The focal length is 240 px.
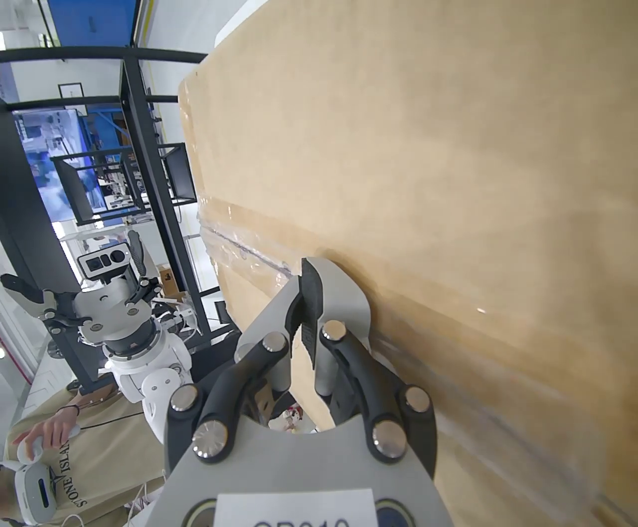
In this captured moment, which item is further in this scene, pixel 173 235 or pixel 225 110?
pixel 173 235

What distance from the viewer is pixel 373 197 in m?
0.087

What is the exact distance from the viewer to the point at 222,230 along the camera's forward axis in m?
0.226

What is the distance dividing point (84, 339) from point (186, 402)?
0.978ft

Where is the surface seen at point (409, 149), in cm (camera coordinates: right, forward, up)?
(2.9, 7.1, 3.3)

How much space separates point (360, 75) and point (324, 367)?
0.319 feet

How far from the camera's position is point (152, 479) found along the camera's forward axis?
0.627m

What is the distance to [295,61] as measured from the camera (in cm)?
9.0

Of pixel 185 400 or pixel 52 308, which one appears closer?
pixel 185 400

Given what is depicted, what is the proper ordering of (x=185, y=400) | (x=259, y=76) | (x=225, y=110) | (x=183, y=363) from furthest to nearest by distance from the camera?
(x=183, y=363)
(x=225, y=110)
(x=259, y=76)
(x=185, y=400)

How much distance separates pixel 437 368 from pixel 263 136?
0.427 ft

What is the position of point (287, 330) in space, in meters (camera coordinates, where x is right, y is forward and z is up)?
(-0.010, 0.095, -0.027)

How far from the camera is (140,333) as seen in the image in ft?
0.990

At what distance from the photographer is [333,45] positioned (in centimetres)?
7.7

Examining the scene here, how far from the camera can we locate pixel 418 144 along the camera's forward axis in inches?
2.68

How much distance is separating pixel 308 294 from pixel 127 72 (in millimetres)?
678

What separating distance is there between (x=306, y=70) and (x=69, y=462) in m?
1.018

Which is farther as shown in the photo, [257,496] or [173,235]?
[173,235]

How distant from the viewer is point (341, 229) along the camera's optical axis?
10.5 centimetres

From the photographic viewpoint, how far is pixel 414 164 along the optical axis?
0.071 metres

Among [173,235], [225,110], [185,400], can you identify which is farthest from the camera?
[173,235]

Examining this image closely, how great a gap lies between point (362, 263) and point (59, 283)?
2.692ft

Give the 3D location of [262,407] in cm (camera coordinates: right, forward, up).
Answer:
(-1.7, 8.0, -4.8)
